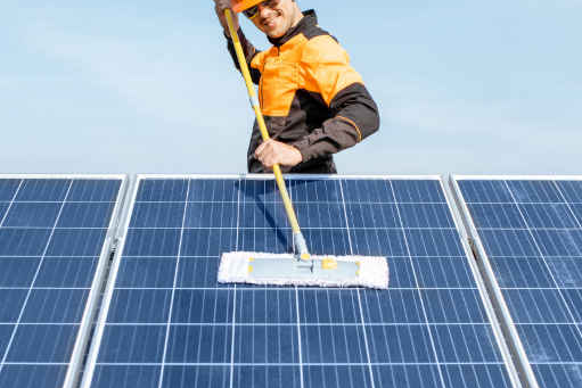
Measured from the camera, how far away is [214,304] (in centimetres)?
376

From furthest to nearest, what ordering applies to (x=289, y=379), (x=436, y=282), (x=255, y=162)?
(x=255, y=162), (x=436, y=282), (x=289, y=379)

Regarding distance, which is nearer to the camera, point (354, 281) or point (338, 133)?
point (354, 281)

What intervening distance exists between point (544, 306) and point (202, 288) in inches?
96.3

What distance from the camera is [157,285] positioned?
12.8 feet

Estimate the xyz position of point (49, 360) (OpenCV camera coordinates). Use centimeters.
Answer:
(-154, 106, 343)

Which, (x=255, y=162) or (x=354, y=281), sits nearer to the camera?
(x=354, y=281)

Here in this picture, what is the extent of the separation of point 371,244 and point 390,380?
1.19 m

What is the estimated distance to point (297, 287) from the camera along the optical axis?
12.8 ft

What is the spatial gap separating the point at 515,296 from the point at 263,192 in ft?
6.91

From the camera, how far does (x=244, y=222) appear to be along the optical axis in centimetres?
442

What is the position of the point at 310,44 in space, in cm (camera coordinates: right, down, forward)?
(17, -135, 510)

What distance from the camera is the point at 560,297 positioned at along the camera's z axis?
403 cm

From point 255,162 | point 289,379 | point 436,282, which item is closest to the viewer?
point 289,379

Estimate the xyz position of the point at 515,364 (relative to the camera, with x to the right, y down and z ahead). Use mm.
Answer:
(1464, 1117, 3597)

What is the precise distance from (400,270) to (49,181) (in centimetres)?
312

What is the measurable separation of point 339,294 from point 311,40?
8.10 ft

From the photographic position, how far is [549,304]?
3.97 m

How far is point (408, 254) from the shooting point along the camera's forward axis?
424 centimetres

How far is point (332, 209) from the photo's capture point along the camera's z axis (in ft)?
14.9

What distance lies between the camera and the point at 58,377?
333 centimetres

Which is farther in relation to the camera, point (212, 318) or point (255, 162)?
point (255, 162)

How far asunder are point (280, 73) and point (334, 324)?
2608mm
